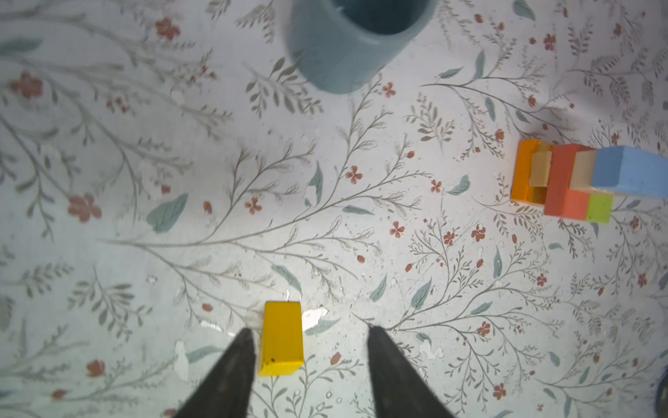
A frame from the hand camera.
Input: Which one is less deep in the scene, pixel x=233, y=56 or pixel x=363, y=361? Answer in a sentence.
Output: Pixel x=233, y=56 is nearer.
Input: Tell me which of pixel x=403, y=334 and pixel x=296, y=119 is more distant from the lens. Answer in a sentence.
Output: Pixel x=403, y=334 lies farther out.
Input: How far is pixel x=558, y=322 from me, looking through this camera? Answer in a sentence.
Output: I'd say 27.3 centimetres.
Input: Can you tell how far pixel x=212, y=131 is from the camera? Answer in a sentence.
Output: Pixel x=212, y=131 sits about 17.4 centimetres away.
Input: Estimate how far from the lens pixel x=542, y=239 is. Answer in a sentence.
Output: That's 25.9 centimetres.
